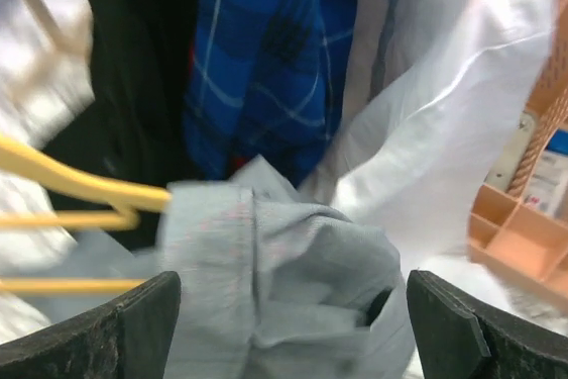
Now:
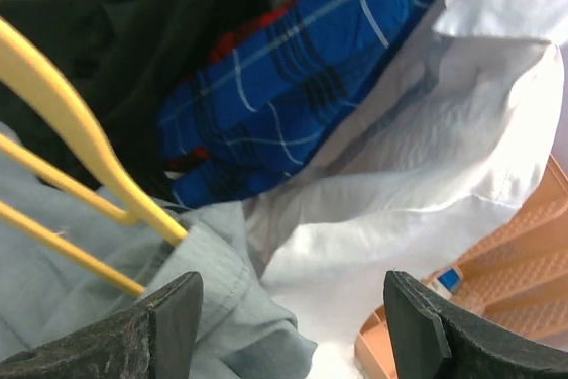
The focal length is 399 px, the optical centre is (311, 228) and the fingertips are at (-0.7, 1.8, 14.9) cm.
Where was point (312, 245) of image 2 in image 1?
[355, 192]
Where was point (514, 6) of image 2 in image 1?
out of view
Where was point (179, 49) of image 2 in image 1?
[151, 89]
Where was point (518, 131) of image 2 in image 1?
out of view
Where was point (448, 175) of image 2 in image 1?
[439, 49]
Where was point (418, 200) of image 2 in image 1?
[425, 94]
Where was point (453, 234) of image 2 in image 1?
[492, 102]
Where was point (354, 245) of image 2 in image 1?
[390, 172]
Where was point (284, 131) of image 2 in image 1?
[285, 103]
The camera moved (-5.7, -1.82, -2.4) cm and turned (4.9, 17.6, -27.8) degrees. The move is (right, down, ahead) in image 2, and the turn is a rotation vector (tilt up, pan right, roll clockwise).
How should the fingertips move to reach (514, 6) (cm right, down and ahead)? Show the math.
Same point in image 1: out of view, so can't triangulate
Estimated depth: about 28.1 cm
Right of the camera: about 14.5 cm
Down from the camera: about -15.9 cm
From the fingertips = (right, down, depth) - fingertips = (14.5, -15.9, 28.1) - (-0.7, 1.8, 14.9) = (15.2, -17.7, 13.2) cm
If I closed now, would that point be between the fingertips? no
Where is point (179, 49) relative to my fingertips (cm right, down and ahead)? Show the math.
Same point in image 1: (151, 89)
Lens distortion: small
Corrected for the turn = (151, 89) rotated by (-4.9, -17.6, 27.8) degrees = (92, 11)
Disparity in x = 92 - 179 = -87 px
Pixels from centre = 92 - 311 = -219 px
Depth = (focal length * move right - pixels from centre * move ahead) / disparity = (399 * (-5.7) - (-219) * (-2.4)) / (-87) = (-2274.3 - 525.6) / (-87) = -2799.9 / (-87) = 32.2 cm
Right of the camera: about -10.8 cm
Down from the camera: about -14.6 cm
From the fingertips = (right, down, depth) - fingertips = (-10.8, -14.6, 32.2) - (-0.7, 1.8, 14.9) = (-10.1, -16.4, 17.3) cm
If I closed now, would that point be between the fingertips? no
